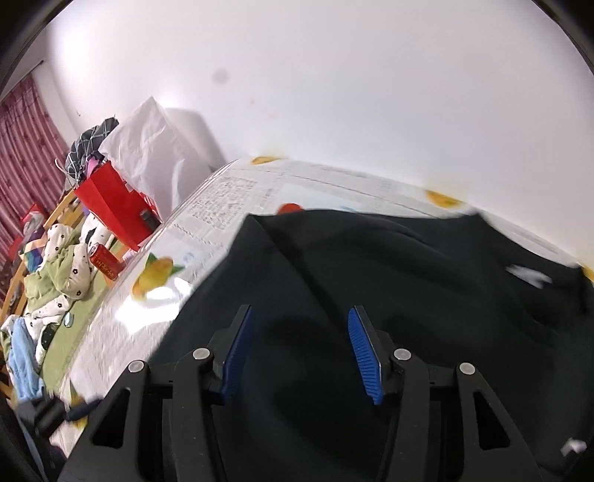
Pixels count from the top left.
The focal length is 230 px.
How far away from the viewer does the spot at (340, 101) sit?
20.0 centimetres
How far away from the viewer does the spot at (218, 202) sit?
28.9 centimetres
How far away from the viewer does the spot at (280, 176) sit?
29.7 centimetres
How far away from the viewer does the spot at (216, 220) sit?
26.6 centimetres
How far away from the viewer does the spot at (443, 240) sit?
17.1 centimetres
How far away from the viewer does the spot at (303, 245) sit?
18.7 centimetres
